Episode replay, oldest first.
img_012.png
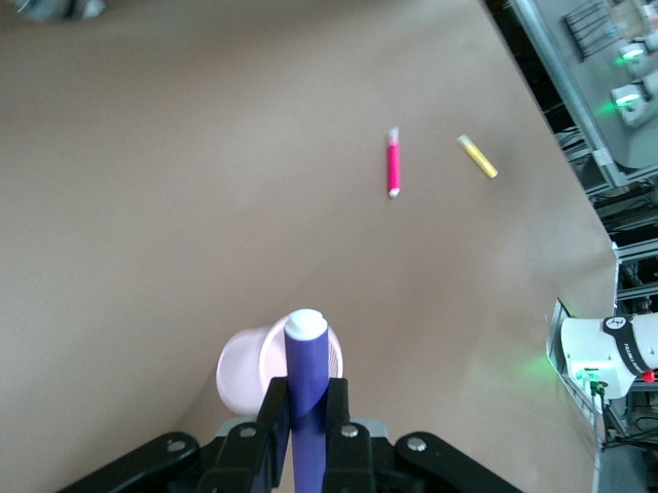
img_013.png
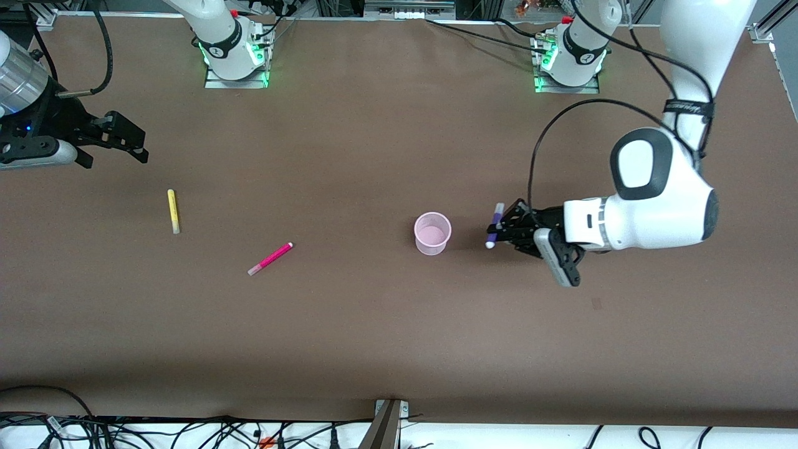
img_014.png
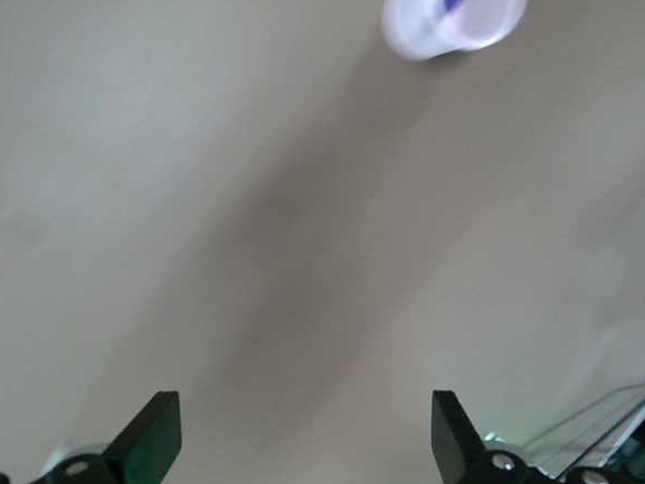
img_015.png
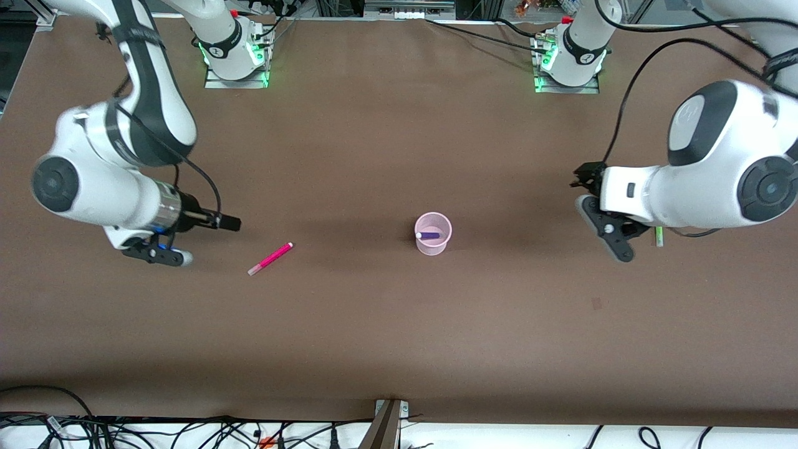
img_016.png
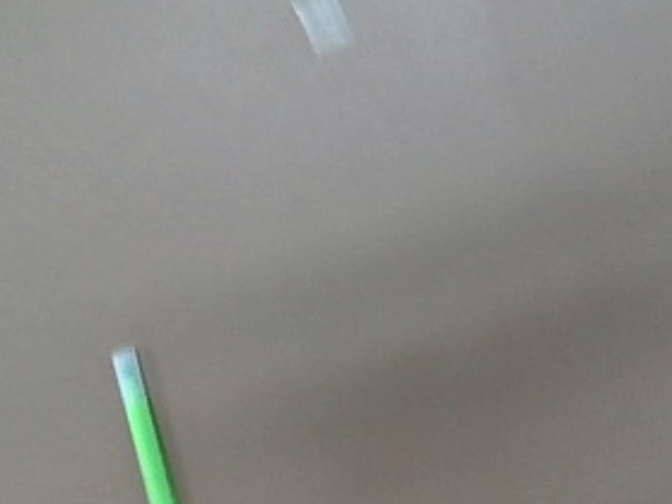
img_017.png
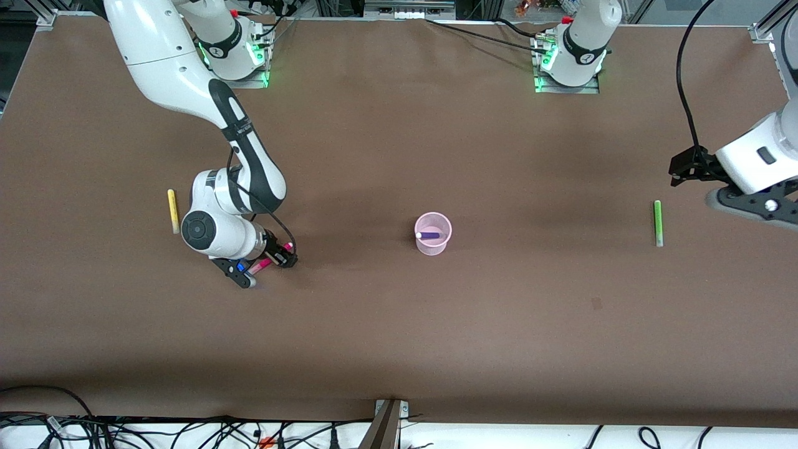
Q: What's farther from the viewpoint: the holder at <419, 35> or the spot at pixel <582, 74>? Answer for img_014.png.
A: the spot at pixel <582, 74>
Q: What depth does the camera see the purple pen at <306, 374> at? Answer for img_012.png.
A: 14.3 cm
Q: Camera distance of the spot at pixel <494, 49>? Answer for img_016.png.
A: 54.0 cm
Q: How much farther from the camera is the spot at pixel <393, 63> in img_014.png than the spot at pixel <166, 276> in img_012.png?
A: 5.9 cm
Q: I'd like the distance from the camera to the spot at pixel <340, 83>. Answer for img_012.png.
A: 59.7 cm
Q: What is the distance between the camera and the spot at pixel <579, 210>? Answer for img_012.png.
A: 103.6 cm
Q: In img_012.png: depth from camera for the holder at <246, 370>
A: 37.1 cm
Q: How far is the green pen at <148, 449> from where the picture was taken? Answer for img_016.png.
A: 60.9 cm
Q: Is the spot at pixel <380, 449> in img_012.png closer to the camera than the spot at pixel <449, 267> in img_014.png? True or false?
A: true
